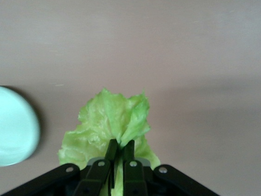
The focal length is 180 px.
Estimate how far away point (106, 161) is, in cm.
12.1
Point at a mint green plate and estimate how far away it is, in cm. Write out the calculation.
Location: (7, 126)
Endpoints: (12, 90), (12, 164)
Apparent size = 164 - 90 = 74 px
Real size ≈ 18.3 cm
Depth = focal length · real size / apparent size = 180 · 18.3 / 74 = 44.5 cm
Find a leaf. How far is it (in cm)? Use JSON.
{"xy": [109, 128], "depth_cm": 16.7}
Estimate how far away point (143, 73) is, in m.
0.396
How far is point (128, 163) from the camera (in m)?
0.118
